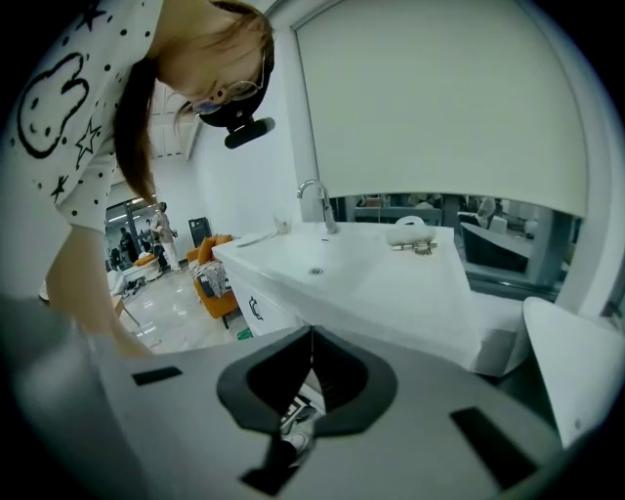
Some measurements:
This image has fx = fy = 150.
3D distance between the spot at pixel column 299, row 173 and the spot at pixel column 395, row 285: 83.1 cm
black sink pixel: not in view
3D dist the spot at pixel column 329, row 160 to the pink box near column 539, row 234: not found
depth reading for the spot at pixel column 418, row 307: 19.8 cm
